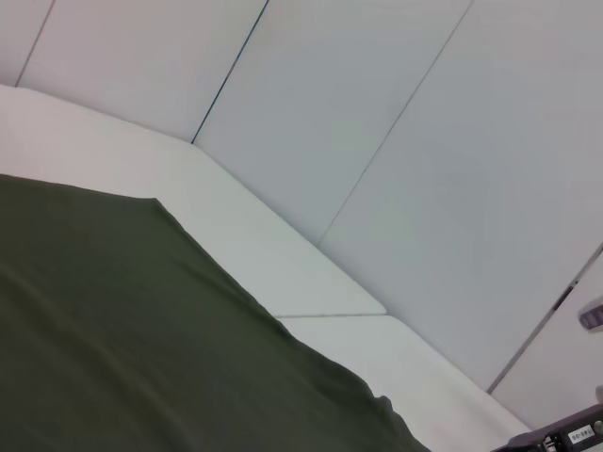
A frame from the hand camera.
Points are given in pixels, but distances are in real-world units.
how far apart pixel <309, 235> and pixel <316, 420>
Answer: roughly 56.3 cm
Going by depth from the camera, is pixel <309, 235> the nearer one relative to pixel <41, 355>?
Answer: no
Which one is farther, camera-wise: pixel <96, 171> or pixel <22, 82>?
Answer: pixel <22, 82>
